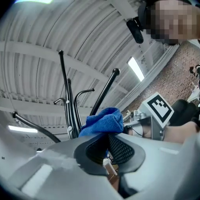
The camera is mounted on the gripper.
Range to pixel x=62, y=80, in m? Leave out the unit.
1.44

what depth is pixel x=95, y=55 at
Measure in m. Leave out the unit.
1.30

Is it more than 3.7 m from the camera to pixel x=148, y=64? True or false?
false

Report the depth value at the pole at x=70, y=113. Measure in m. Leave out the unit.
0.17

